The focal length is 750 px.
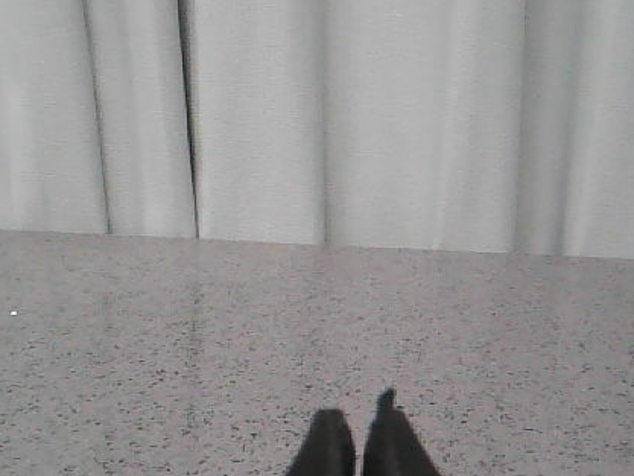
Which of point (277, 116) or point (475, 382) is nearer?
point (475, 382)

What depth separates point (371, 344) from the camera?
43.3 centimetres

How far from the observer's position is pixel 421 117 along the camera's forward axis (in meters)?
0.608

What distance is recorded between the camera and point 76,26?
61.0 cm

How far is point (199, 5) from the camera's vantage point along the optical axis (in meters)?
0.586

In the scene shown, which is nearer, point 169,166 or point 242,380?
point 242,380

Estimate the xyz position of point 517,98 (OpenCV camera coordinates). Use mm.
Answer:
(159, -110, 587)

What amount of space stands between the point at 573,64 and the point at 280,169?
0.820 ft

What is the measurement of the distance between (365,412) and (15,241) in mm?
396

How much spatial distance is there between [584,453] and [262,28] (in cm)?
40.0

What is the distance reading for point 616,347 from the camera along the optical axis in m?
0.434

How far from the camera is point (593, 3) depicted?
570 millimetres

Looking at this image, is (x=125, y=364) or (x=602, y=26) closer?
(x=125, y=364)

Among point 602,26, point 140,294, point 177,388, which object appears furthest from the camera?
point 602,26

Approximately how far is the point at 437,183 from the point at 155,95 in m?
0.237

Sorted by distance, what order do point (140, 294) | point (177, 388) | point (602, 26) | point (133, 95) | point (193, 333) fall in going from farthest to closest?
1. point (133, 95)
2. point (602, 26)
3. point (140, 294)
4. point (193, 333)
5. point (177, 388)

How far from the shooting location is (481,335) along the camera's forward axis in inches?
17.68

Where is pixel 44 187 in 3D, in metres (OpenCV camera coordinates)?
(-0.225, -0.041, 0.642)

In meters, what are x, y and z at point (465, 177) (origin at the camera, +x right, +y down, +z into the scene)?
(0.120, -0.049, 0.597)

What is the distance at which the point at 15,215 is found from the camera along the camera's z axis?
25.76 inches

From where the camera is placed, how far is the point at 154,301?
500 mm

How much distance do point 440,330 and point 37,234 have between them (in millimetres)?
373

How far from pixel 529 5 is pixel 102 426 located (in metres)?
0.446
